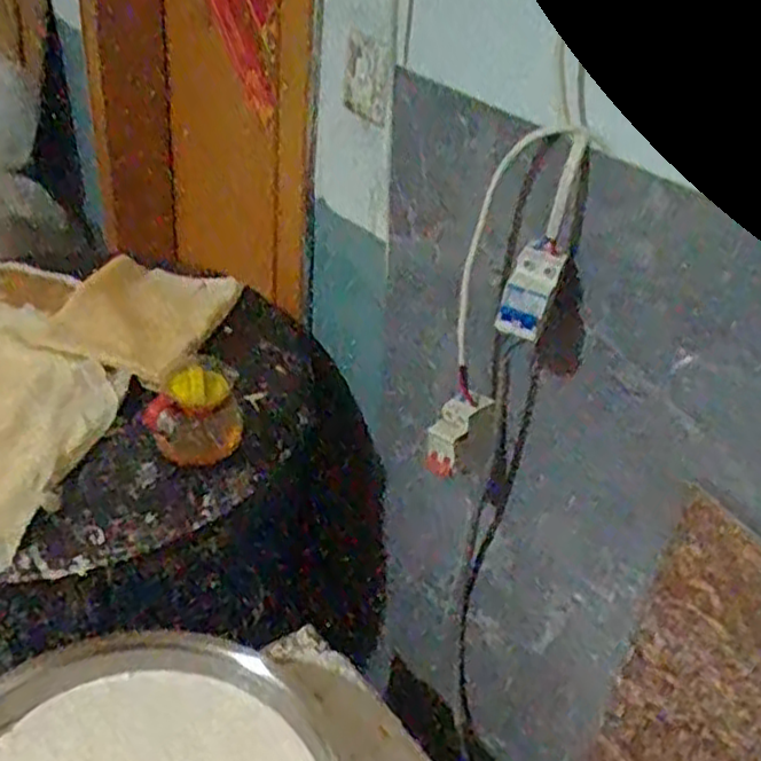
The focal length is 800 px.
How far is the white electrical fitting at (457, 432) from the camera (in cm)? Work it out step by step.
Endpoints: (479, 393), (431, 472)
Actual span ≈ 9.3 cm
Apparent span = √((479 - 431)² + (472 - 393)²) = 92 px
Distance from the camera = focal length × actual span / apparent span = 800 × 9.3 / 92 = 80.9 cm
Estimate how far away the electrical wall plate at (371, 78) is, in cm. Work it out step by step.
Endpoints: (373, 36), (364, 120)
Actual span ≈ 9.6 cm
Apparent span = √((373 - 364)² + (120 - 36)²) = 84 px
Distance from the camera = focal length × actual span / apparent span = 800 × 9.6 / 84 = 91.4 cm
